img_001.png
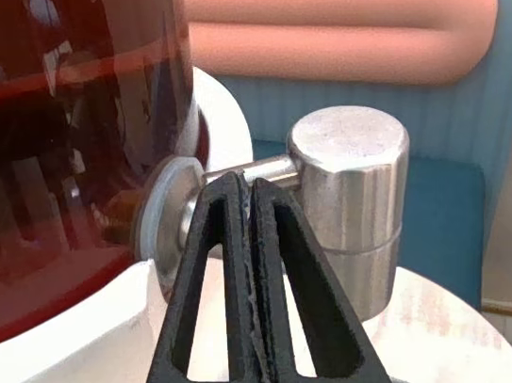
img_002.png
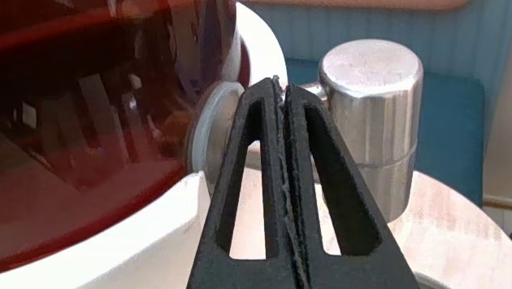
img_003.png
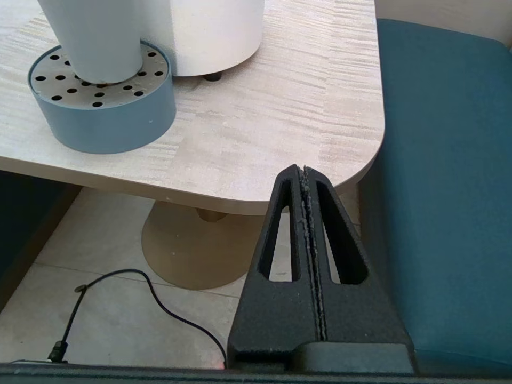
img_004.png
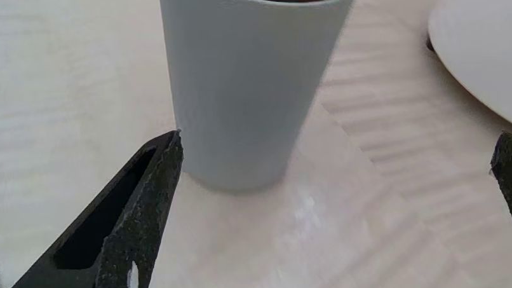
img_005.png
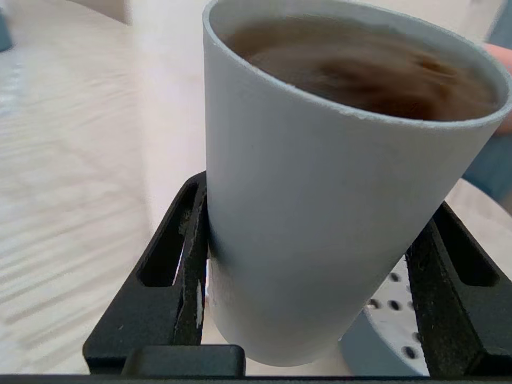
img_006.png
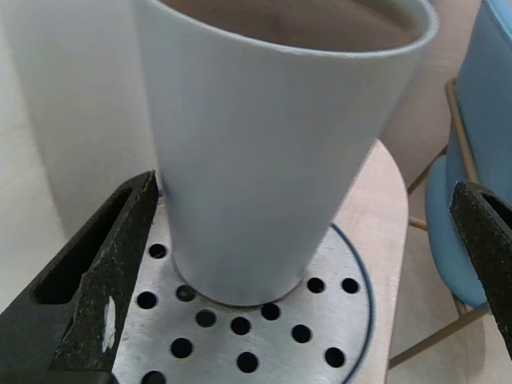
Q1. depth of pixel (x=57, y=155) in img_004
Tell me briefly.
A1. The depth is 21 cm.

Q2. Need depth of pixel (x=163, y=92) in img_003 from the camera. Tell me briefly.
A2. Looks like 30 cm.

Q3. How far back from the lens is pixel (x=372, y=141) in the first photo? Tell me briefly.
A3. Somewhere near 13 cm.

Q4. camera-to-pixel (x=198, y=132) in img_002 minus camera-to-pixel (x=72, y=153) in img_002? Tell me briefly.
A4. It's 2 cm deeper.

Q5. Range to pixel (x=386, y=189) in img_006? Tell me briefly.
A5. It's about 30 cm away.

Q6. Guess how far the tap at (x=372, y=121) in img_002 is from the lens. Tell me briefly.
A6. About 12 cm.

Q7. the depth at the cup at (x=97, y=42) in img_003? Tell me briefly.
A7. It's 27 cm away.

